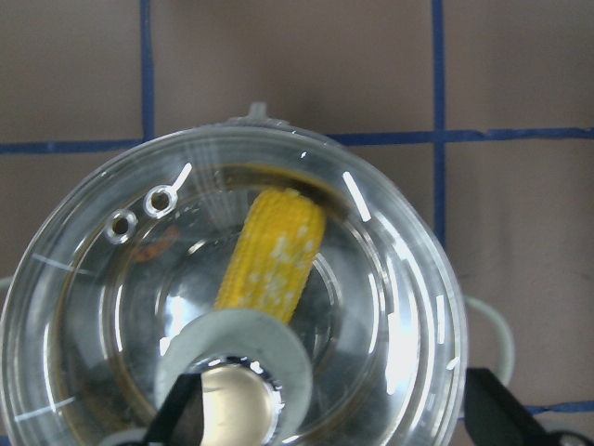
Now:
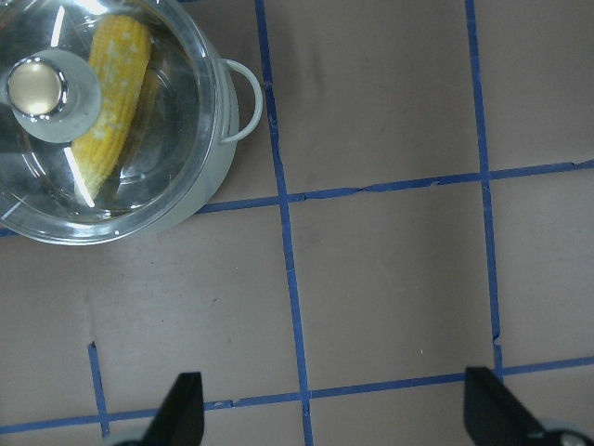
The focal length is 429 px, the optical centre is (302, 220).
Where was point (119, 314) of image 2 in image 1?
out of view
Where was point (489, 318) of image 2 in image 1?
out of view
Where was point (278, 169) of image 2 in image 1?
hidden
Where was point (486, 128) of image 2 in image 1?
out of view
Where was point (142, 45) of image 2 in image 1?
[318, 239]
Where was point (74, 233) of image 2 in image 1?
out of view
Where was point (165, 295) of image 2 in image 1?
out of view
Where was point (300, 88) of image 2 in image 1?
[482, 271]
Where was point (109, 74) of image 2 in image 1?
[271, 286]
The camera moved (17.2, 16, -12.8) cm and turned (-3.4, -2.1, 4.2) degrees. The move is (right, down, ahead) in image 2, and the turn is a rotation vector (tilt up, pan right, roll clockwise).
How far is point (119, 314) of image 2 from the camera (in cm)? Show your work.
Match in image 1: out of view, so can't triangulate
Depth by eye ≈ 51.1 cm
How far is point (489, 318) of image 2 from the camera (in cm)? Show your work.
Match in image 1: out of view, so can't triangulate
Depth by eye ≈ 51.3 cm
